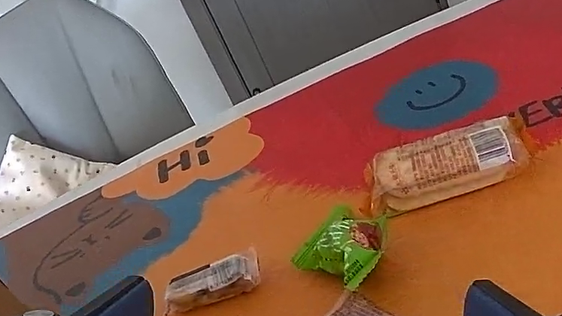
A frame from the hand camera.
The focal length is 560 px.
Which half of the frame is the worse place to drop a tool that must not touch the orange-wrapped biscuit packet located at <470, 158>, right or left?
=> right
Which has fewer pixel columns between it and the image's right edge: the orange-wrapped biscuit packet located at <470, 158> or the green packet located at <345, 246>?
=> the orange-wrapped biscuit packet
